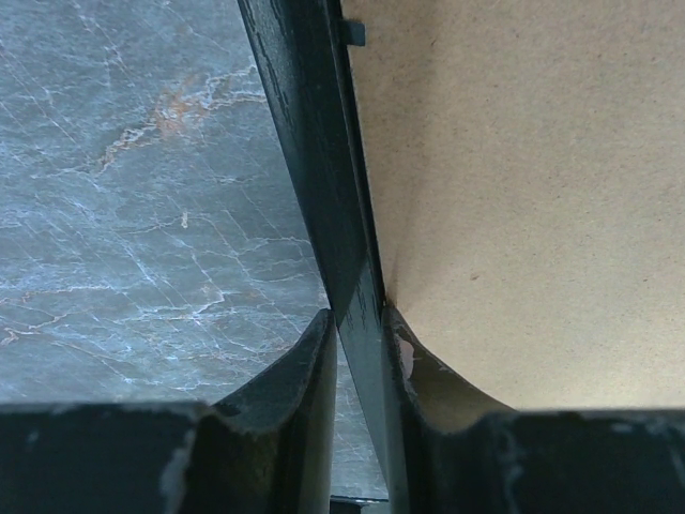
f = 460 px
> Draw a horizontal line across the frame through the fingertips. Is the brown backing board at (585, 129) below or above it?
above
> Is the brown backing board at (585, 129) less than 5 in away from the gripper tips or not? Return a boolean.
true
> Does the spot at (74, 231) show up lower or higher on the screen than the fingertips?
higher
